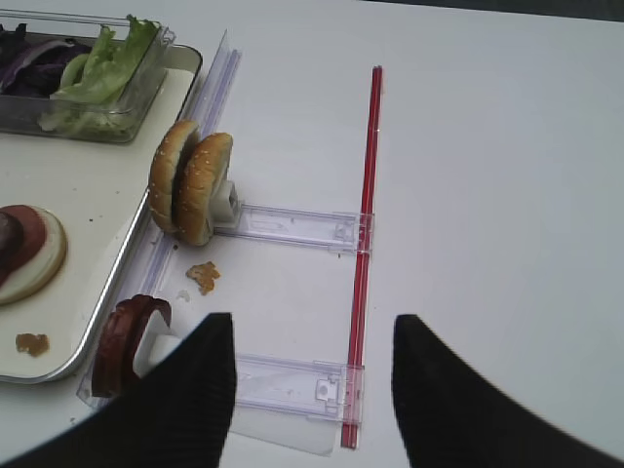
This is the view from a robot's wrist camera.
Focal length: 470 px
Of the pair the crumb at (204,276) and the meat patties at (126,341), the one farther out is the crumb.
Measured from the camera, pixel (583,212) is 42.3 centimetres away.
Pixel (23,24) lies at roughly 51.6 centimetres from the camera.
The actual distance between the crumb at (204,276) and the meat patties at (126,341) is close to 9.9 centimetres.
